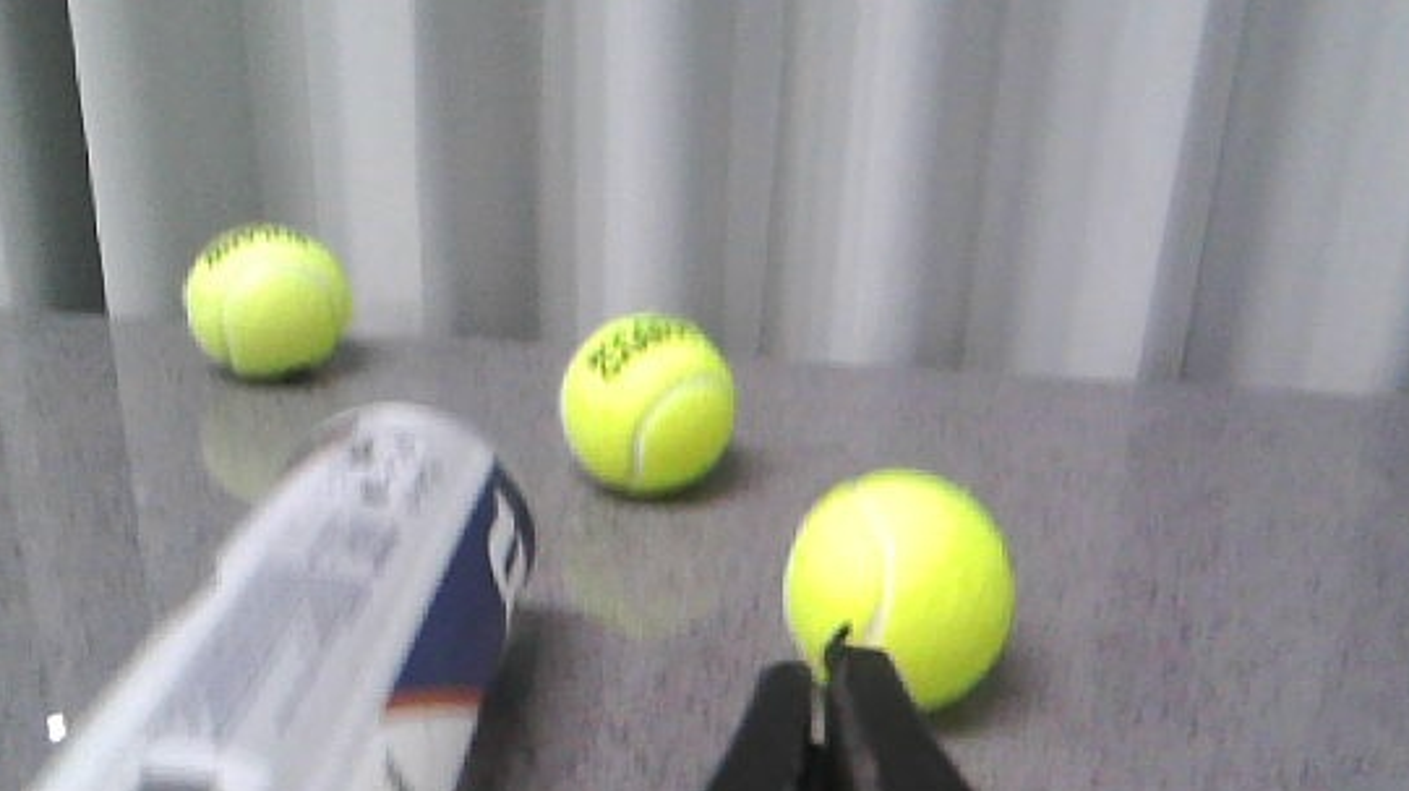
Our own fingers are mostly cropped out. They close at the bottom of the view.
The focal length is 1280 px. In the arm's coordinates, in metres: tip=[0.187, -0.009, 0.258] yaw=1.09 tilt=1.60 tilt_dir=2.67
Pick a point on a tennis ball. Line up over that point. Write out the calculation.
Tennis ball: at (901, 567)
Spot straight below the gripper: below the picture
Gap right in the picture ≈ 0.027 m
Gap up in the picture ≈ 0.217 m
Picture right, in the arm's axes = (cos(yaw), sin(yaw)) = (cos(1.09), sin(1.09)) = (0.462, 0.887)
Picture up, in the arm's axes = (-sin(yaw), cos(yaw)) = (-0.887, 0.462)
Move = gap right × picture right + gap up × picture up = 0.027 × (0.462, 0.887) + 0.217 × (-0.887, 0.462) = (-0.180, 0.124) m
New position = tip + move = (0.187, -0.009) + (-0.180, 0.124) = (0.007, 0.115) m
Distance to move = √((-0.180)² + 0.124²) = 0.219 m
Lined up already (within 0.02 m)? 0.219 ≥ 0.02, so no
